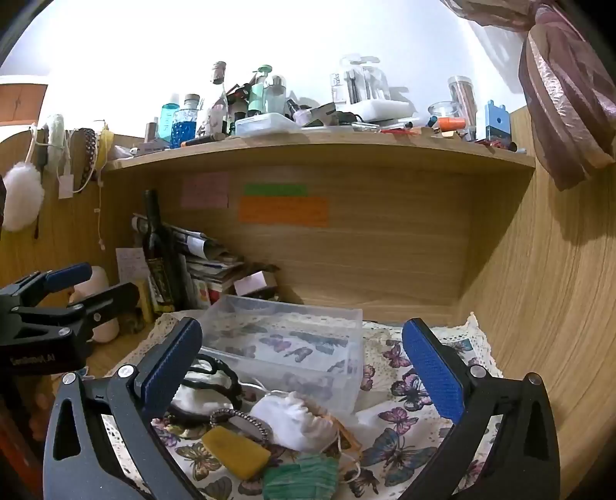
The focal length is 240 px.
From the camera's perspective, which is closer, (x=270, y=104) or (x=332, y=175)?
(x=270, y=104)

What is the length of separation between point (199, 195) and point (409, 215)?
49.5 centimetres

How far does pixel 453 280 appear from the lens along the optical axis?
0.456 m

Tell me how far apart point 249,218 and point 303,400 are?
0.416 meters

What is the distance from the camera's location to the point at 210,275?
17.98 inches

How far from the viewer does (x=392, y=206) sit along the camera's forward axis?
456 millimetres

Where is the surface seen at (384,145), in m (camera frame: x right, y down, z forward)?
(0.096, -0.128, 0.245)

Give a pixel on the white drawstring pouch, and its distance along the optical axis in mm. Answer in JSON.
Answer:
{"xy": [298, 421], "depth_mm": 197}

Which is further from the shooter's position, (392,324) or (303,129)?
(392,324)

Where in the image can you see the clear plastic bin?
[285,335]

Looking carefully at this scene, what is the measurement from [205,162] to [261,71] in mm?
236

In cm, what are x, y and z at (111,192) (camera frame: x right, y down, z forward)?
(-42.9, -14.0, 39.0)

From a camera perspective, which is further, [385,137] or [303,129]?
[303,129]

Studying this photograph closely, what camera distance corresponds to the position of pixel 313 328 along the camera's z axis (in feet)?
1.505

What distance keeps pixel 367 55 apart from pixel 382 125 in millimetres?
251

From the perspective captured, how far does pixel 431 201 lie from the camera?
1.417ft

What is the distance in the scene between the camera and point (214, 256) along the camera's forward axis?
502 mm

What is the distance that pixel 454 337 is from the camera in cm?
37.4

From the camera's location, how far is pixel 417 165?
1.193ft
